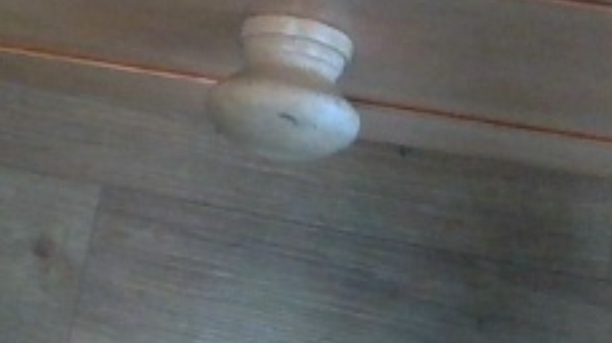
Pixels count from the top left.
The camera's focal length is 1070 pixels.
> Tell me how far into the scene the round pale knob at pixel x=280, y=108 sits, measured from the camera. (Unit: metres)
About 0.163 metres.
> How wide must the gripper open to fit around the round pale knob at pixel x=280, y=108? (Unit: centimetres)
About 1.9 centimetres, judging by the image.
